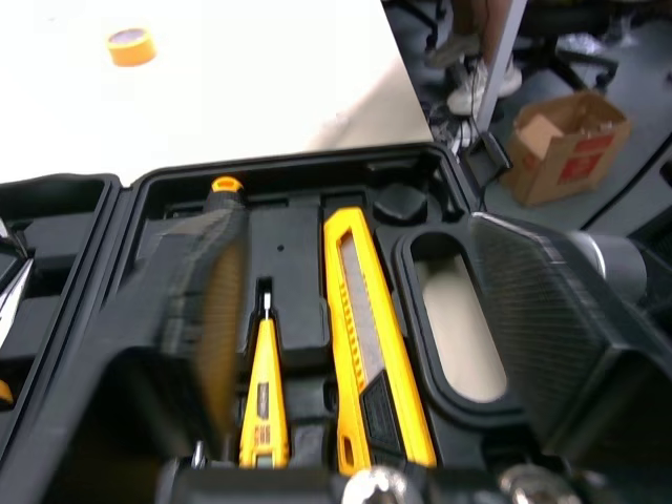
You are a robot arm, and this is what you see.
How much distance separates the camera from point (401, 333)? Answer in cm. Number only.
17.7
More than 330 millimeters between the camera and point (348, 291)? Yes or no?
No.
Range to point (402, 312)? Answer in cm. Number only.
18.5
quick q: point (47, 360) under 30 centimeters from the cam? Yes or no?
Yes.
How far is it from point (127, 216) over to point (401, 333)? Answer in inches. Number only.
6.2
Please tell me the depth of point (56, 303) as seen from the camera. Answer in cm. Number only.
19.3
